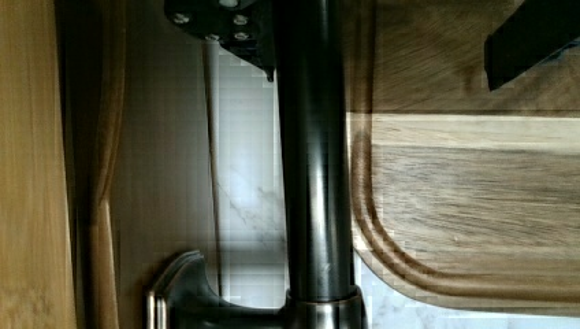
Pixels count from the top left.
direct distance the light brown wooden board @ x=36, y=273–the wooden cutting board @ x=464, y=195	16.8 cm.
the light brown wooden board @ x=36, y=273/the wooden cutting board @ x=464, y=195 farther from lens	The wooden cutting board.
